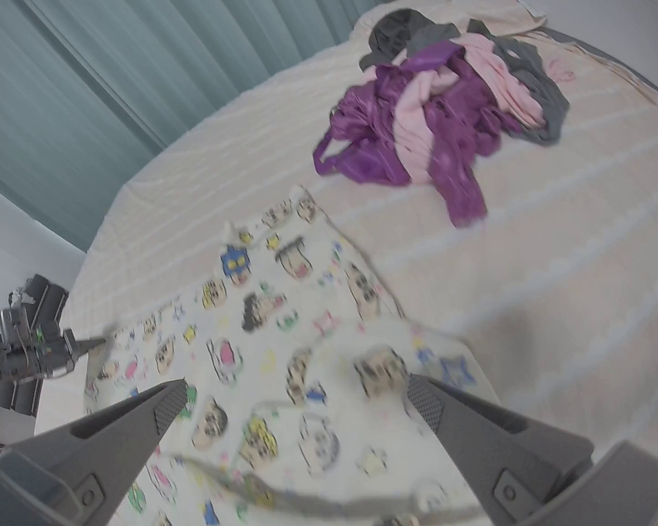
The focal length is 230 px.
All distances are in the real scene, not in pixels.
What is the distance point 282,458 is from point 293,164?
16.03 inches

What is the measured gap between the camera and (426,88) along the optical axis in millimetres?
255

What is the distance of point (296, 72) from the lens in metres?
0.740

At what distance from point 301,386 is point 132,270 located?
50.8 centimetres

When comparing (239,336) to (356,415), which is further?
(239,336)

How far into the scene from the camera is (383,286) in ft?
0.730

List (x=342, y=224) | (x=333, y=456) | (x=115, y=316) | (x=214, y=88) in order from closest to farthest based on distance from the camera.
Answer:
(x=333, y=456), (x=342, y=224), (x=115, y=316), (x=214, y=88)

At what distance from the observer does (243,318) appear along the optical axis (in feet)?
0.829

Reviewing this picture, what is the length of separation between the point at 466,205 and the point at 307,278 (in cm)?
17.7

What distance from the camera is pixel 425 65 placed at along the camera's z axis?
0.824ft

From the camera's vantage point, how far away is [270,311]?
9.41 inches

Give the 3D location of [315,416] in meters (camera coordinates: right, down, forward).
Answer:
(-0.008, 0.128, 0.174)

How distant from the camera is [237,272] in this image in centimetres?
28.1

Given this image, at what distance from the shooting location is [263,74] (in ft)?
3.491

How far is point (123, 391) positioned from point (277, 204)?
38.9cm

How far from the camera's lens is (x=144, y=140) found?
1.114 meters

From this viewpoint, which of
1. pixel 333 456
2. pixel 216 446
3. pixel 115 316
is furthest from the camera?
pixel 115 316

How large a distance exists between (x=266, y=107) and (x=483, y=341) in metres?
0.768

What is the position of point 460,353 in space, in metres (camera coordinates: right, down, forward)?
(0.096, 0.063, 0.154)

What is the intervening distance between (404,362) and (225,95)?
1.531 metres

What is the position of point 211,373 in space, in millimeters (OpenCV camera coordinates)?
(-129, 126, 227)

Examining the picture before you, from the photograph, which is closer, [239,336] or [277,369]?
[277,369]

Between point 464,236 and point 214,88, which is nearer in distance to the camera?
point 464,236
